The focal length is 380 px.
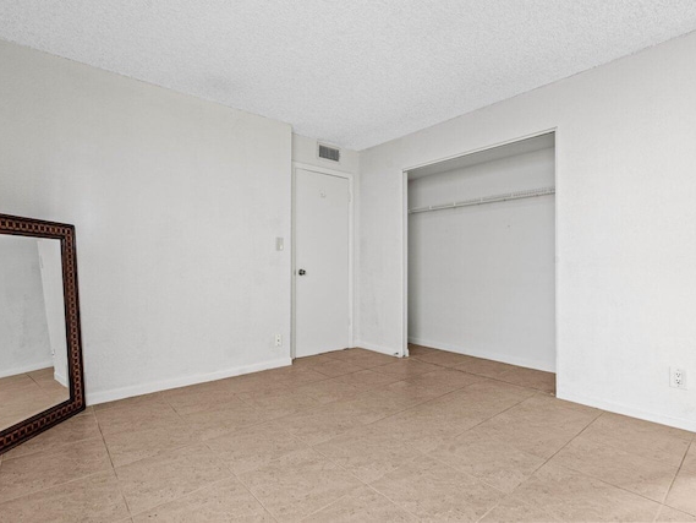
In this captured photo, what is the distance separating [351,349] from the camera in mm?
5016

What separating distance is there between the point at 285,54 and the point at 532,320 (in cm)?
360

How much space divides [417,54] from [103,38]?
2.26 m

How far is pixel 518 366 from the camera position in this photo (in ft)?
14.0

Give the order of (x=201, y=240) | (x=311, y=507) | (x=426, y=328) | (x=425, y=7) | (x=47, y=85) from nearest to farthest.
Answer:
1. (x=311, y=507)
2. (x=425, y=7)
3. (x=47, y=85)
4. (x=201, y=240)
5. (x=426, y=328)

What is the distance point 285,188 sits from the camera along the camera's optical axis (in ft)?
13.9

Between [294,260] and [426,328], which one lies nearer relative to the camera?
[294,260]

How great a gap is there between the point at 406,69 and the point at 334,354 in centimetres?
324

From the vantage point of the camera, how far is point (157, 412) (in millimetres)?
2829

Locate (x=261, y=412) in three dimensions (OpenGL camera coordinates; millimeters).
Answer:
(-659, -1137, -2856)

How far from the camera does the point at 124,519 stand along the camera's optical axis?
162 cm

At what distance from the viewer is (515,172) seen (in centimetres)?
437

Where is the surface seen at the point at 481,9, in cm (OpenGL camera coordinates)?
(82, 156, -237)

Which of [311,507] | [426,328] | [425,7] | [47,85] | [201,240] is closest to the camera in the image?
[311,507]

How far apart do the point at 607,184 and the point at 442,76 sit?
156 centimetres

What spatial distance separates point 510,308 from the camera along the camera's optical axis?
444 cm

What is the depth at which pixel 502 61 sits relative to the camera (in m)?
2.99

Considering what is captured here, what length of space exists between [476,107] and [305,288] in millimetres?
2723

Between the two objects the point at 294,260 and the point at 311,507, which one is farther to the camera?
the point at 294,260

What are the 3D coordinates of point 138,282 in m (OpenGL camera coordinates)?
(-1.79, -0.18, -3.20)

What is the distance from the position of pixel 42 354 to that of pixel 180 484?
1506mm

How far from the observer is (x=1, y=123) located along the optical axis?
2591 millimetres

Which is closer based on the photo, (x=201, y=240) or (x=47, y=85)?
(x=47, y=85)
